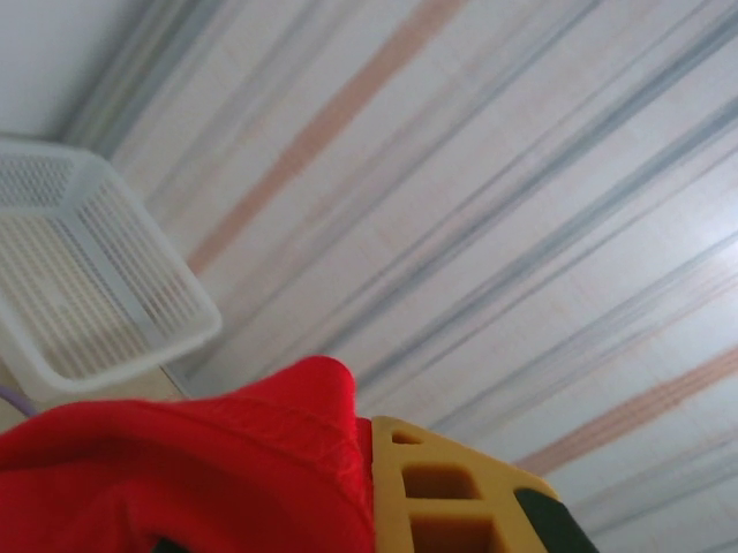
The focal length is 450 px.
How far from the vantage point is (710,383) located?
51.4 centimetres

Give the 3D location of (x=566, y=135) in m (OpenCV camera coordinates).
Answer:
(0.230, -0.157, 0.506)

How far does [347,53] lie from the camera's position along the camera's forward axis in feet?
1.83

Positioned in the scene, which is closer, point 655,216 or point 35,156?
point 655,216

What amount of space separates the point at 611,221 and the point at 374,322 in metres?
0.32

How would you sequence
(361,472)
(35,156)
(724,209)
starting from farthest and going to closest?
(35,156) → (724,209) → (361,472)

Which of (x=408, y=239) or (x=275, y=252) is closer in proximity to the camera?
(x=408, y=239)

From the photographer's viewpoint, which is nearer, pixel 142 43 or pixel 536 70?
pixel 536 70

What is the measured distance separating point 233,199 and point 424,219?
0.28 metres

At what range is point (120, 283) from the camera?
68.3cm

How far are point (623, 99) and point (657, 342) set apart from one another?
0.920 ft

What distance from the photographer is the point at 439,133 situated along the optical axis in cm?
54.7

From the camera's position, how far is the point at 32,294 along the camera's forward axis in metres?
0.58

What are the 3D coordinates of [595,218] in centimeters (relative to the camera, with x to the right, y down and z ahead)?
(26.7, -6.4, 51.6)

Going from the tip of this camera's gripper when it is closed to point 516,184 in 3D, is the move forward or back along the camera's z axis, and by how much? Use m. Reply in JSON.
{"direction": "forward", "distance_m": 0.440}

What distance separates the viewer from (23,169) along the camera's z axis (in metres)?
0.61

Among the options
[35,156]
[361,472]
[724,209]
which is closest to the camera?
[361,472]

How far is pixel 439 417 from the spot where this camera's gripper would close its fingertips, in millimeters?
566

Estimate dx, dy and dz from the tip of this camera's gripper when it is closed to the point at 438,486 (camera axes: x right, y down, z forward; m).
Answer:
(0.011, 0.000, -0.021)

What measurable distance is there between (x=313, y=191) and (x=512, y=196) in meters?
0.26

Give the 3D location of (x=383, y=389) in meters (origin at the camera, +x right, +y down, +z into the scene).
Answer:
(0.027, 0.166, 0.641)

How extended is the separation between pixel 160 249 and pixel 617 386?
25.72 inches

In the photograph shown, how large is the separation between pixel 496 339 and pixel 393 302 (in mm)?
142

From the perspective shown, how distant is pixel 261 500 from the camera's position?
62mm

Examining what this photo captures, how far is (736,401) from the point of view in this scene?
511 millimetres

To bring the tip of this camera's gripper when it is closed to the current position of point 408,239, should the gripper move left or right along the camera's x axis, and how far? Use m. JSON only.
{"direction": "right", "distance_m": 0.057}

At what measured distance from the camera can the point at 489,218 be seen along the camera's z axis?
551 mm
